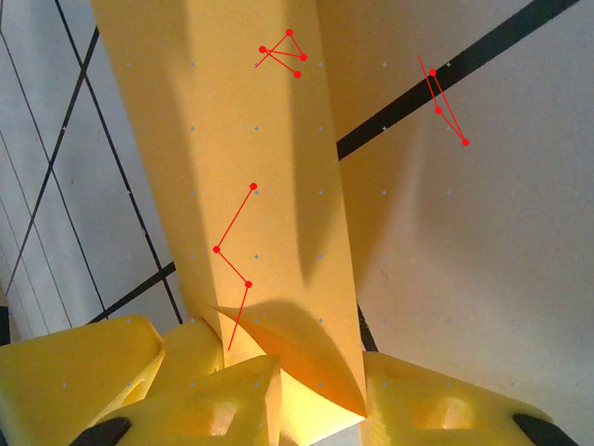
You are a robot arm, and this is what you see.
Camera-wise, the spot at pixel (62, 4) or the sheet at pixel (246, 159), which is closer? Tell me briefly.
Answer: The sheet at pixel (246, 159), I think.
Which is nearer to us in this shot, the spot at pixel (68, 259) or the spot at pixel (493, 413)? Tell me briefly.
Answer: The spot at pixel (493, 413) sits closer.
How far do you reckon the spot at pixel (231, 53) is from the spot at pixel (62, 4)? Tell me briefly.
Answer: That's roughly 13.8 centimetres.
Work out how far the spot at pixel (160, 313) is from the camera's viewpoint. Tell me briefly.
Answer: Approximately 18.9 centimetres.
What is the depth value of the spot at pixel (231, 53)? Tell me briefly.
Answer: I'd estimate 10.0 centimetres.
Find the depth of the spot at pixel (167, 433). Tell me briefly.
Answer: The spot at pixel (167, 433) sits about 6.4 centimetres away.
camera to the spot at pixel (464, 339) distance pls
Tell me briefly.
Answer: The camera is 8.0 centimetres from the spot at pixel (464, 339).
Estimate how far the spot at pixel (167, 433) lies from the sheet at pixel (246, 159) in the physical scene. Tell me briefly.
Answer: It's about 6.6 centimetres.
